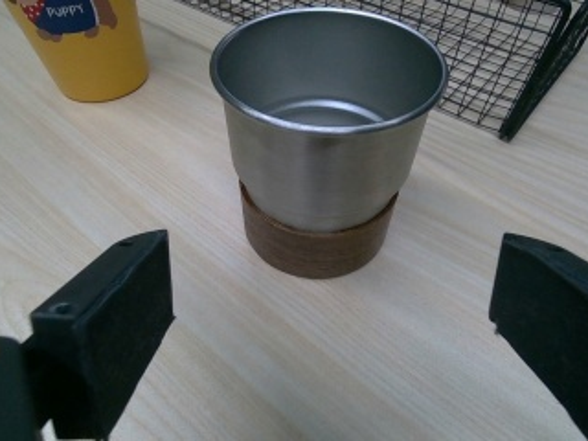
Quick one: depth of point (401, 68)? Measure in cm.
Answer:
15.4
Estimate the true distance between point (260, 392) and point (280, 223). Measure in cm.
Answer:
6.3
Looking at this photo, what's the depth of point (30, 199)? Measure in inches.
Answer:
8.0
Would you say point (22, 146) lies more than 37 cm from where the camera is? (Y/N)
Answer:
N
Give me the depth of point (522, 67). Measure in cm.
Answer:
28.8
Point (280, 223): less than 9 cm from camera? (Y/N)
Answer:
N
